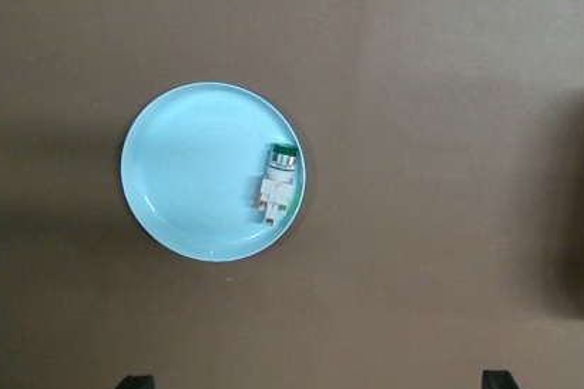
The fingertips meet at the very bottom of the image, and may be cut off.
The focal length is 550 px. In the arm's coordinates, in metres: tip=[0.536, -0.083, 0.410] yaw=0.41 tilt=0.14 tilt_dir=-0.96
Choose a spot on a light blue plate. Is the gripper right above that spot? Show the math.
Light blue plate: at (195, 156)
Going straight down, the gripper lands at: (335, 148)
Offset right in the image ~ -0.143 m
Offset up in the image ~ -0.003 m
Image right, in the arm's axes = (cos(yaw), sin(yaw)) = (cos(0.41), sin(0.41)) = (0.917, 0.399)
Image up, in the arm's axes = (-sin(yaw), cos(yaw)) = (-0.399, 0.917)
Move = offset right * image right + offset up * image up = -0.143 * (0.917, 0.399) + (-0.003) * (-0.399, 0.917) = (-0.130, -0.060) m
Goal = tip + move = (0.536, -0.083) + (-0.130, -0.060) = (0.406, -0.143) m
Distance to move = sqrt((-0.130)**2 + (-0.060)**2) = 0.143 m
Lined up (within 0.02 m)? 0.143 >= 0.02, so no
